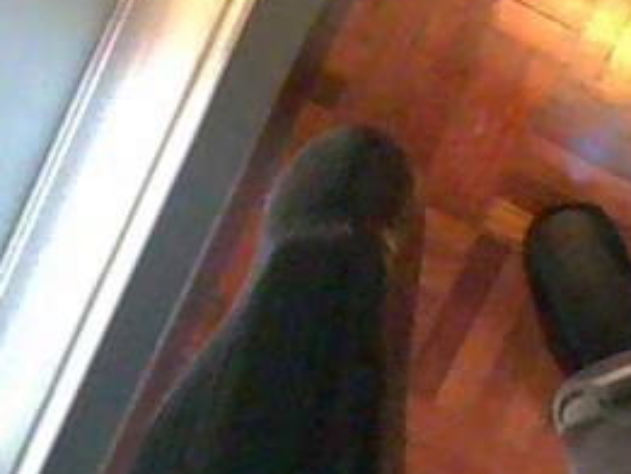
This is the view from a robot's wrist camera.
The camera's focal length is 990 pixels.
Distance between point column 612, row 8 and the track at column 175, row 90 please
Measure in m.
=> That's roughly 0.287 m.
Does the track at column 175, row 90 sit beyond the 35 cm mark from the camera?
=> Yes
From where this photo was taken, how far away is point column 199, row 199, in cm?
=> Point column 199, row 199 sits about 54.5 cm away.
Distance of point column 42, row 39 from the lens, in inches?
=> About 17.2 in.
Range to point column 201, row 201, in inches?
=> Roughly 21.5 in.
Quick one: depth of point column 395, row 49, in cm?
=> Close to 64.1 cm.
